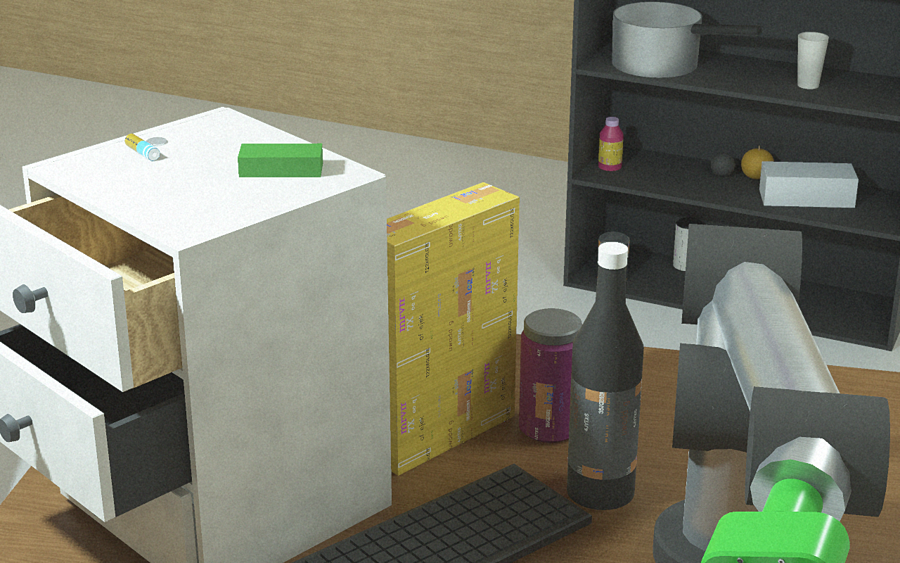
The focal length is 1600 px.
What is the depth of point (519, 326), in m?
3.686
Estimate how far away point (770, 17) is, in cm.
363.6
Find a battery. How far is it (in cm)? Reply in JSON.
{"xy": [142, 147], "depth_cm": 162.6}
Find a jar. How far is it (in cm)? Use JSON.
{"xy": [546, 374], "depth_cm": 183.1}
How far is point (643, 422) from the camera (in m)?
1.920
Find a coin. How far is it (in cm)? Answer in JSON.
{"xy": [157, 141], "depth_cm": 166.8}
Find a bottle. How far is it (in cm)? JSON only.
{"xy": [605, 393], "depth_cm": 169.1}
